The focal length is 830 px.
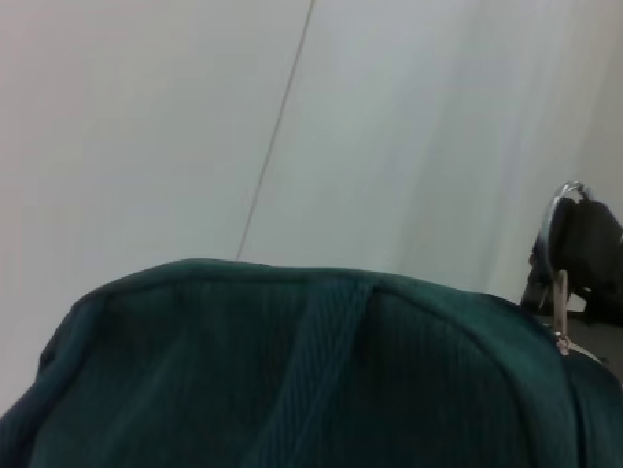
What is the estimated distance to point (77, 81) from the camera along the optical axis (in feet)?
1.717

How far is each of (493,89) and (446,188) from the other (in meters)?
0.160

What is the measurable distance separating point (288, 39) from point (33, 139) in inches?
10.36

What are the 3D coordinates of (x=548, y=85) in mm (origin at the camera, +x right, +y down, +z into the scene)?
(369, -231, 1312)

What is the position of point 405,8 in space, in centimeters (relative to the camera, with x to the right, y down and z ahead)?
(9.5, -22.6, 85.5)

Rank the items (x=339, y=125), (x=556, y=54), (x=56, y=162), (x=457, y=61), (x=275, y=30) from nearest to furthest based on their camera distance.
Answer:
1. (x=56, y=162)
2. (x=275, y=30)
3. (x=339, y=125)
4. (x=457, y=61)
5. (x=556, y=54)

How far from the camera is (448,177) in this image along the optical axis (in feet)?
3.483

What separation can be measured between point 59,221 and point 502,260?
93.7cm

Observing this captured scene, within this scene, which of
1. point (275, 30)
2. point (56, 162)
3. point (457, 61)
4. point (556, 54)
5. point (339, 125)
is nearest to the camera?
point (56, 162)

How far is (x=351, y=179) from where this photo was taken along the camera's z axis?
2.788 feet

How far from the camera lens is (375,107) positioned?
0.852 meters

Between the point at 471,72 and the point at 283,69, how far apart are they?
41.0cm

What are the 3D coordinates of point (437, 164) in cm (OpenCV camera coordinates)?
(15.3, -8.5, 102.0)

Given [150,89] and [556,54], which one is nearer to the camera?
[150,89]

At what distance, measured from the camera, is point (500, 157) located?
1.209 m

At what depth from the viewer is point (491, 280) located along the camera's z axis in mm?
1325

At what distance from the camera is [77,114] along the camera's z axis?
529 millimetres

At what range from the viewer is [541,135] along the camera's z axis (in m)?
1.350

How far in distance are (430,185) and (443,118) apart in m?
0.082

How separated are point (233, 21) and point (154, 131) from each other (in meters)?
0.110

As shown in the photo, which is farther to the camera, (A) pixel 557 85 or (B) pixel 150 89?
(A) pixel 557 85

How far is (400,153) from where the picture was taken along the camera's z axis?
3.042 ft
